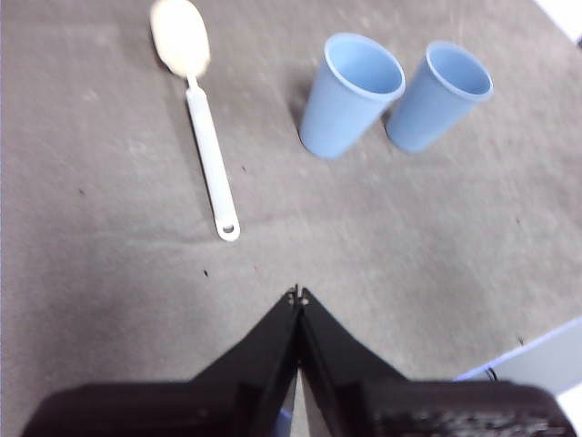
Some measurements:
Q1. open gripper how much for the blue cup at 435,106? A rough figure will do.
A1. Edge to edge, the blue cup at 435,106 spans 69 mm.

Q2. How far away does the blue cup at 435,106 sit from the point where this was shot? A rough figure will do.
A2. The z-distance from the camera to the blue cup at 435,106 is 432 mm.

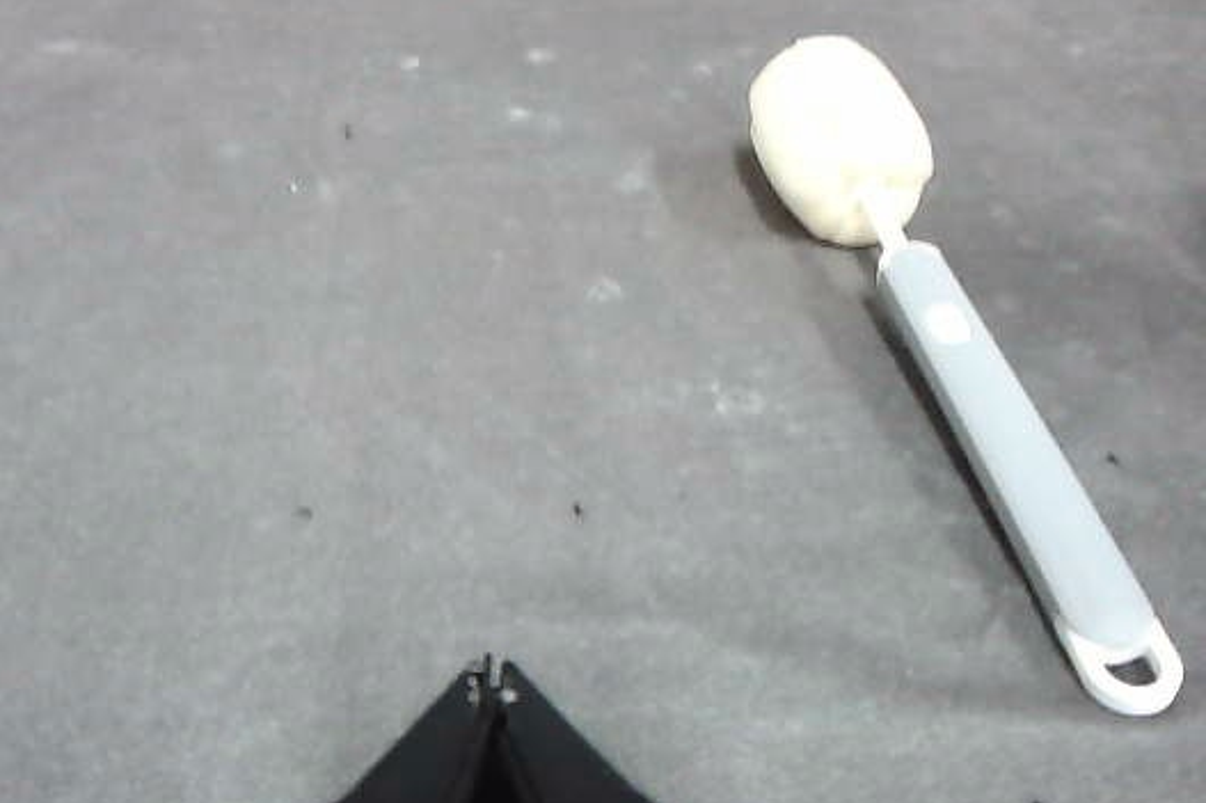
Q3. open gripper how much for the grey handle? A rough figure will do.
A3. Edge to edge, the grey handle spans 20 mm.

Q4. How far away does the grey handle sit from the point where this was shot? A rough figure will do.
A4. The z-distance from the camera to the grey handle is 233 mm.

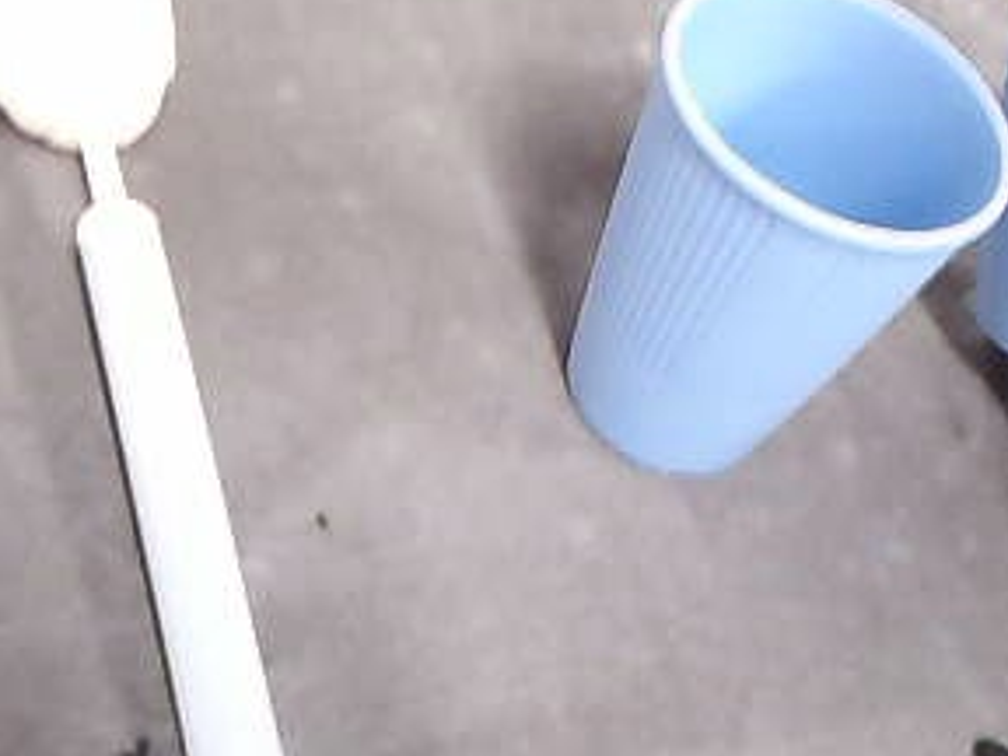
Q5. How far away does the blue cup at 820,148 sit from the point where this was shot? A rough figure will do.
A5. The z-distance from the camera to the blue cup at 820,148 is 393 mm.

